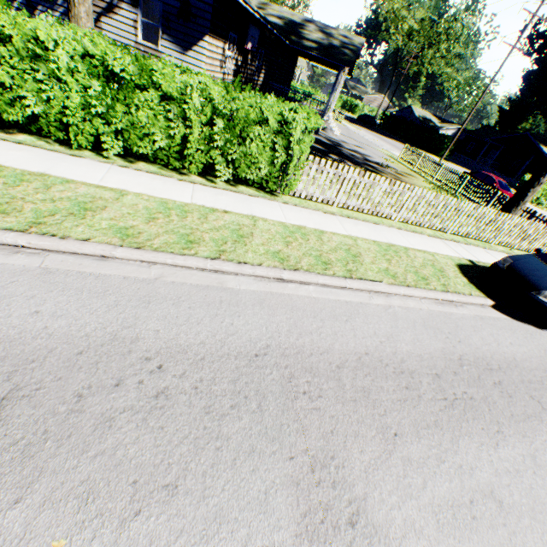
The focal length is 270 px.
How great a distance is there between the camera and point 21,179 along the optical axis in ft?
15.4

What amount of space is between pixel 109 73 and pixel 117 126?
1.10 m

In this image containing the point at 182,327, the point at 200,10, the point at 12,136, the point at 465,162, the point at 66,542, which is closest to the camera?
the point at 66,542

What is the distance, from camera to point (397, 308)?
17.5 ft

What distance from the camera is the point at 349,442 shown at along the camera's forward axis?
2.96 m

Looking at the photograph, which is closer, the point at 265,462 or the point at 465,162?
the point at 265,462

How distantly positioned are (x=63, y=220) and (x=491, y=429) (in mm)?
6836

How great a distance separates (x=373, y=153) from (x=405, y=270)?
1957cm

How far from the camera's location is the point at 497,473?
10.5ft

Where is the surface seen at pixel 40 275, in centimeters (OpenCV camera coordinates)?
(-292, 3, 343)

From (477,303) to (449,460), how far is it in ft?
15.2

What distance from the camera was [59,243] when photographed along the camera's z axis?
380 cm

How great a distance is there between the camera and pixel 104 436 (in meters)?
2.35

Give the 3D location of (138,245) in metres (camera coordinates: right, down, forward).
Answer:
(-2.11, -0.43, 4.27)

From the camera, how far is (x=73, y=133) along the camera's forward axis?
6004 mm

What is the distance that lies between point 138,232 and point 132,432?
3.11 metres

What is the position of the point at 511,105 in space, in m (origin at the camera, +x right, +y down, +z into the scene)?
(48.36, -34.12, 55.56)

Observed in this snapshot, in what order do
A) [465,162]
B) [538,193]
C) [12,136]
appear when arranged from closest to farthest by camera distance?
[12,136]
[538,193]
[465,162]

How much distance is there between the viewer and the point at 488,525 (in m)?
2.73

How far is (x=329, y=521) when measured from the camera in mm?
2357

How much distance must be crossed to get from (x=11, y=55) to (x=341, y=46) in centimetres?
2129

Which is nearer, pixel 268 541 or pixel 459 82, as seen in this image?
pixel 268 541

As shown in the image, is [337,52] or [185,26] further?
[337,52]
